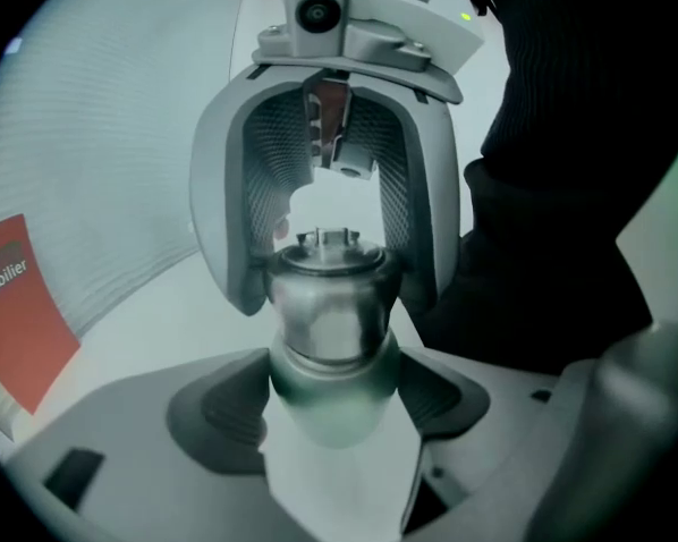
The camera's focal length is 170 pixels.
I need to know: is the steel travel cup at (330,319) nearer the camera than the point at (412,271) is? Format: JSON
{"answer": true}

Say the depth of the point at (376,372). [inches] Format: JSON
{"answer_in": 2.9}

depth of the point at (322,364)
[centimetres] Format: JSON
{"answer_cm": 6.8}

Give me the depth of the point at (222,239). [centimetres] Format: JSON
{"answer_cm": 6.6}

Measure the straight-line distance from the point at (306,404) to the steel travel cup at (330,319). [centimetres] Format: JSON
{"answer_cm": 5.5}

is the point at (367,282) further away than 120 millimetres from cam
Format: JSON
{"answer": false}

